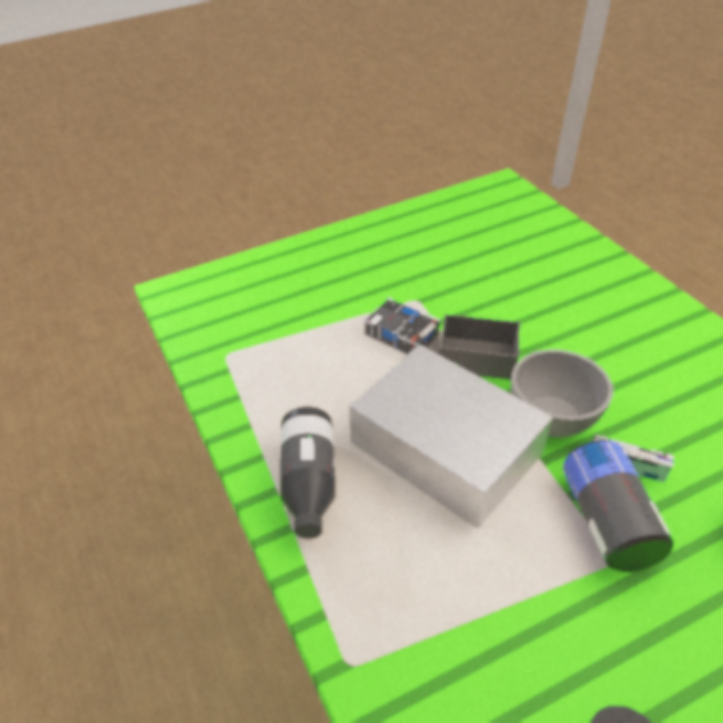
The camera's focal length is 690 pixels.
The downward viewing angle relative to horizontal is 45°.
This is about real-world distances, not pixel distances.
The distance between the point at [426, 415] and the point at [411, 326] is 19.6 cm.
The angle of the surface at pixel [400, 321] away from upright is 90°.
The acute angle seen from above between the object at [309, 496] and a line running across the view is 86°.
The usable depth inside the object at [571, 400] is 5.7 cm.
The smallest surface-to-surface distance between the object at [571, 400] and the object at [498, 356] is 1.6 cm.
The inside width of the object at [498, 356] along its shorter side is 6.3 cm.
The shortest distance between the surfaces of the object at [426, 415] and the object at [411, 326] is 4.3 cm.
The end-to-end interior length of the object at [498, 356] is 9.3 cm.
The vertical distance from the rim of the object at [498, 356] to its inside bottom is 4.0 cm.
